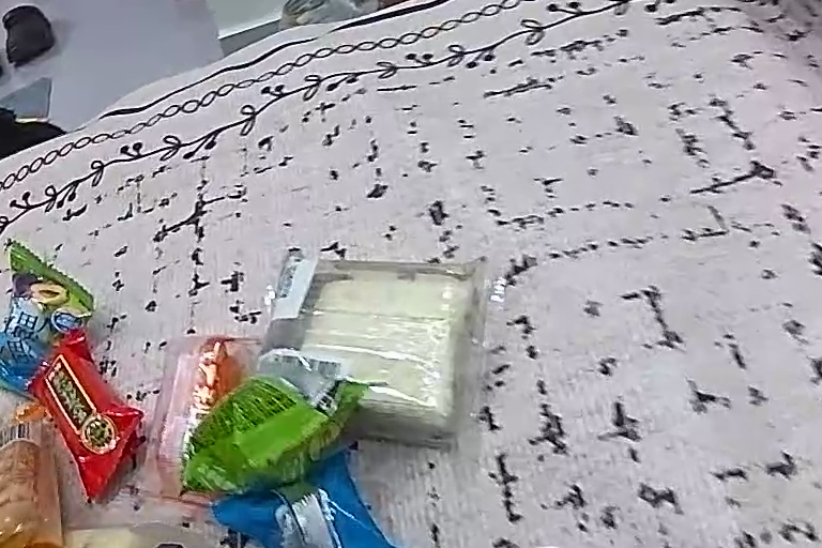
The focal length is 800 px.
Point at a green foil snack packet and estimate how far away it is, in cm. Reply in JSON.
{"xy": [272, 428], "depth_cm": 20.7}
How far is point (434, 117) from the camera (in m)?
0.32
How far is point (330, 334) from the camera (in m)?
0.24
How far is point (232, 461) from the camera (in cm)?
21.4
